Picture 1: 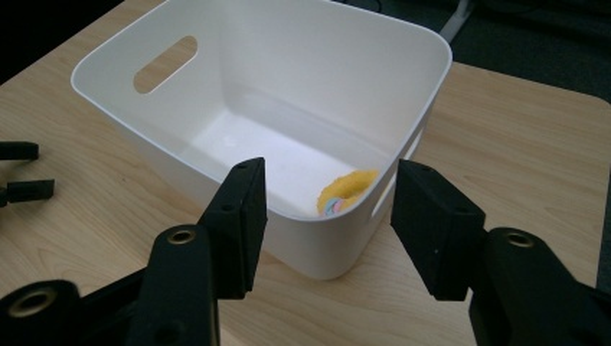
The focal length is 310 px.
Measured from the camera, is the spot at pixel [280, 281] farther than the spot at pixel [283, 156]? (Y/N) N
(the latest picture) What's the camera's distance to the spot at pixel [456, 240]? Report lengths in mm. 73 mm
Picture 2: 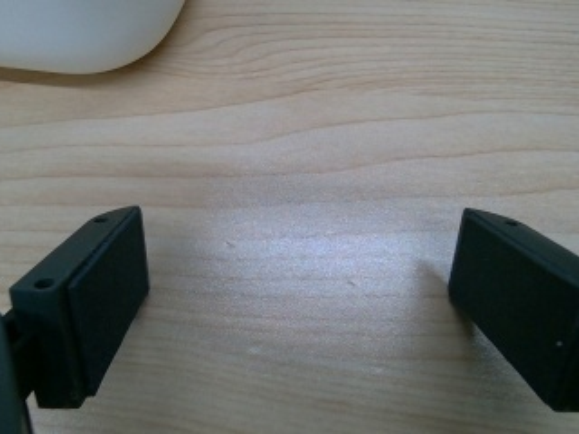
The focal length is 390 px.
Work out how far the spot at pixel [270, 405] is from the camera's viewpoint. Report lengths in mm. 89 mm
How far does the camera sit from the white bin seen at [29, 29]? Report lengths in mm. 106 mm
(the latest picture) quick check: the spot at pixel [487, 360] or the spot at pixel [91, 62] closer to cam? the spot at pixel [487, 360]
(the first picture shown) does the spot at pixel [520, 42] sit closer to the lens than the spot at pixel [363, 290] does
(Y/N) N
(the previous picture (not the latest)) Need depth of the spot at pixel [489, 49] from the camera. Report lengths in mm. 1387 mm
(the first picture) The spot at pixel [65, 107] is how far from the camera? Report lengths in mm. 451 mm
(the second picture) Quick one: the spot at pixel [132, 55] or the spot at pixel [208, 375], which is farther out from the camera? the spot at pixel [132, 55]
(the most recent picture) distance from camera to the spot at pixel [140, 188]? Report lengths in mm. 113 mm
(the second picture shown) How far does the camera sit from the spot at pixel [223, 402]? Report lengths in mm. 89 mm
